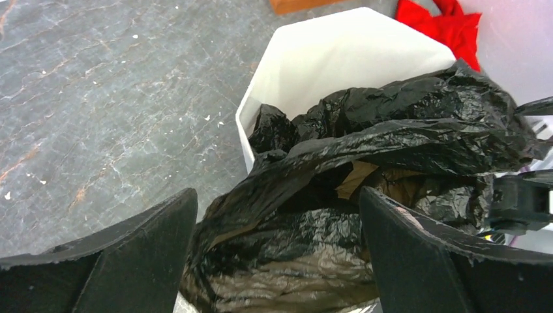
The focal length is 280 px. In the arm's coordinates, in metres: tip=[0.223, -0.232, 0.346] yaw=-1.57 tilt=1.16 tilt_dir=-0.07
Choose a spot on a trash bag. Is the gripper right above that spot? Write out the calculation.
Trash bag: at (279, 260)
Going straight down, the gripper lands at: (272, 197)
Offset right in the image ≈ 0.010 m
Offset up in the image ≈ -0.038 m
Image right, in the arm's axes = (cos(yaw), sin(yaw)) = (cos(-1.57), sin(-1.57)) = (0.001, -1.000)
Image up, in the arm's axes = (-sin(yaw), cos(yaw)) = (1.000, 0.001)
Move = offset right × image right + offset up × image up = 0.010 × (0.001, -1.000) + (-0.038) × (1.000, 0.001) = (-0.038, -0.010) m
New position = tip + move = (0.223, -0.232) + (-0.038, -0.010) = (0.185, -0.242) m
Distance to move = √((-0.038)² + (-0.010)²) = 0.039 m
Lined up (within 0.02 m)? 0.039 ≥ 0.02, so no
